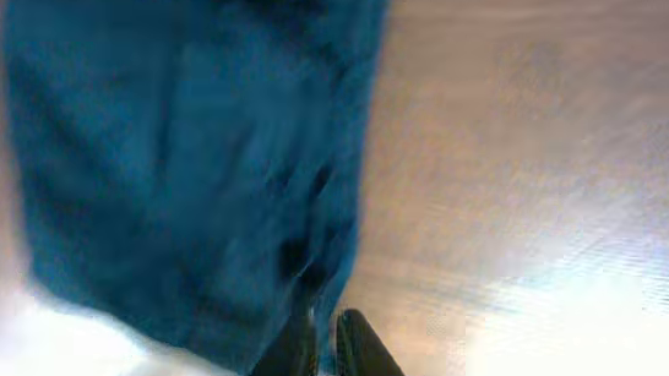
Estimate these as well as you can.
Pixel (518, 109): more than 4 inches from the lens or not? Yes
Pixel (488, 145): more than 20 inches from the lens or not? No
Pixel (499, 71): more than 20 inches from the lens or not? No
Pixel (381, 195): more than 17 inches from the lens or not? No
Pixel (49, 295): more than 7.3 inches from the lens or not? Yes
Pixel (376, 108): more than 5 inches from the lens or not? Yes
